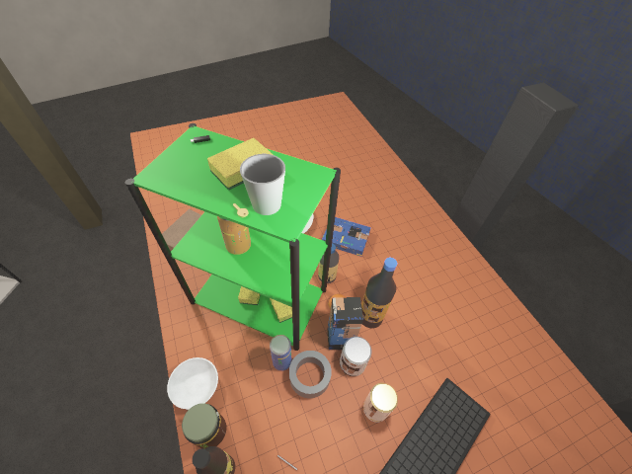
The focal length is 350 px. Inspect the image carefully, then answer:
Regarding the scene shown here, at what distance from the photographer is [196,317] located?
3.444 feet

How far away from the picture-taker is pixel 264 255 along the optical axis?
2.907ft

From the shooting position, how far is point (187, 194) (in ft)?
2.178

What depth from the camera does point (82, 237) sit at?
7.762 feet

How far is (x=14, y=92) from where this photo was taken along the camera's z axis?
1.703 meters

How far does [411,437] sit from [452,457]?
0.102 meters

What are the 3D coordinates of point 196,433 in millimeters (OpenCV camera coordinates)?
(-261, 427, 759)

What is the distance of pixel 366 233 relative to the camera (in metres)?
1.232

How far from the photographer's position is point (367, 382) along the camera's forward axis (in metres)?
0.953

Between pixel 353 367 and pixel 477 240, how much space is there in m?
1.682

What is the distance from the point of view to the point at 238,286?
3.642ft

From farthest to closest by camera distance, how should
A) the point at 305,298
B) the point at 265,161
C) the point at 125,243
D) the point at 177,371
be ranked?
1. the point at 125,243
2. the point at 305,298
3. the point at 177,371
4. the point at 265,161

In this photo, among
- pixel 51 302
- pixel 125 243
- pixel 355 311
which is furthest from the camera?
pixel 125 243

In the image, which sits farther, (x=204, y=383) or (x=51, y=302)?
(x=51, y=302)

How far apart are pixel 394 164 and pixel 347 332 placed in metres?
0.869

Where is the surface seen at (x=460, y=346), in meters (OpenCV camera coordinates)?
(0.426, 0.321, 1.026)

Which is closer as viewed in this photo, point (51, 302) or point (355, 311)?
point (355, 311)

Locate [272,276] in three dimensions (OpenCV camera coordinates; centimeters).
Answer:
(-10.7, 9.5, 85.0)

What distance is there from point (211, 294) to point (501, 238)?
7.138 ft

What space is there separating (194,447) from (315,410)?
12.08 inches

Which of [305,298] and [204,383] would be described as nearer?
[204,383]

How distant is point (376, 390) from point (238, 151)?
24.62 inches

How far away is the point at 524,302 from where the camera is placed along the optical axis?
2185mm
